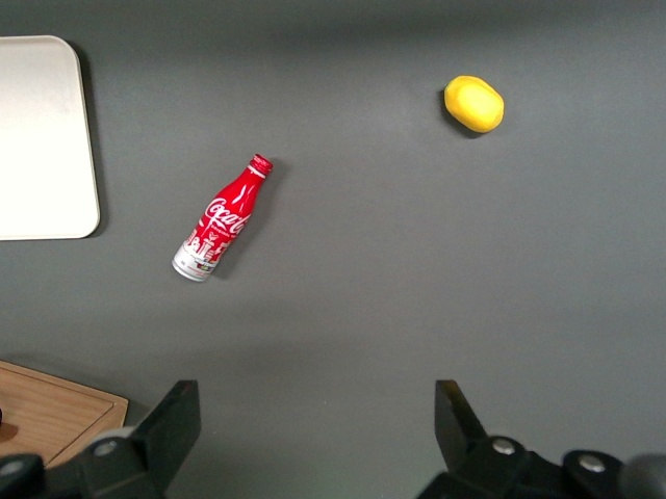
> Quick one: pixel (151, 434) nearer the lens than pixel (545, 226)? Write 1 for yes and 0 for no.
1
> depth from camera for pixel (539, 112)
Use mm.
537 mm
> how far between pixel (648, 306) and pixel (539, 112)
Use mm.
330 mm
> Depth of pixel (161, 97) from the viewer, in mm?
539 mm
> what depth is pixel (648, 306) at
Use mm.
584 mm
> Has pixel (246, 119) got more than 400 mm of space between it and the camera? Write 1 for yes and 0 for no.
1
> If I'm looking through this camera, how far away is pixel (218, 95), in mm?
538 mm
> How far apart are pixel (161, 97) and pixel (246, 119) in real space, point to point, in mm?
118 mm
